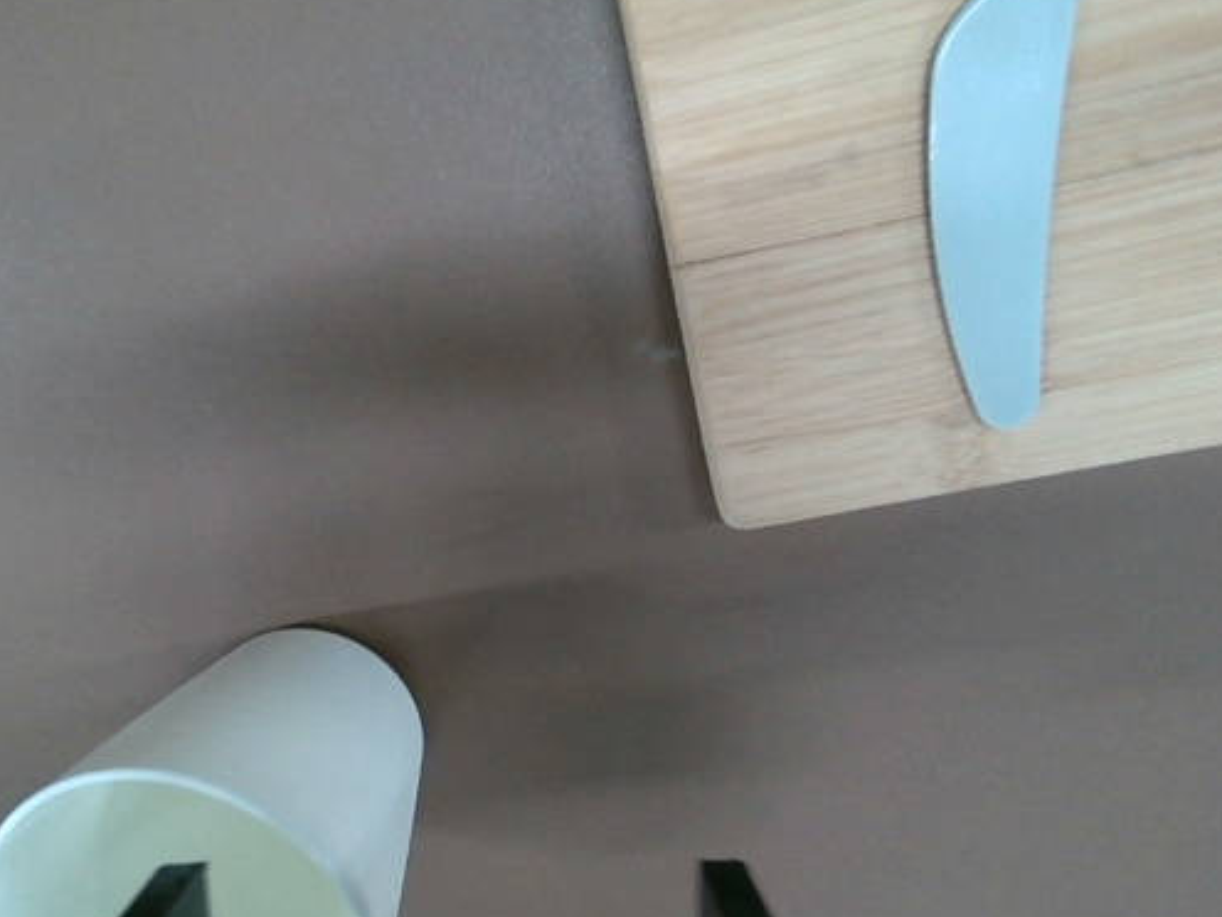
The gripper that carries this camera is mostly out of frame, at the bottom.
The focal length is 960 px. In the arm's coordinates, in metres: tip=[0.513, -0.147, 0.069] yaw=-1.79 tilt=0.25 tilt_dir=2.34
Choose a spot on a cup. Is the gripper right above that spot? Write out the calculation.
Cup: at (274, 770)
Going straight down, the gripper lands at: (508, 685)
Gap right in the picture ≈ -0.034 m
Gap up in the picture ≈ 0.014 m, after correcting for the viewing angle (in raw pixels, the point is below the landing spot)
Picture right, in the arm's axes = (cos(yaw), sin(yaw)) = (cos(-1.79), sin(-1.79)) = (-0.217, -0.976)
Picture up, in the arm's axes = (-sin(yaw), cos(yaw)) = (0.976, -0.217)
Move = gap right × picture right + gap up × picture up = -0.034 × (-0.217, -0.976) + 0.014 × (0.976, -0.217) = (0.021, 0.030) m
Goal = tip + move = (0.513, -0.147) + (0.021, 0.030) = (0.534, -0.117) m
Distance to move = √(0.021² + 0.030²) = 0.037 m
Lined up (within 0.02 m)? 0.037 ≥ 0.02, so no
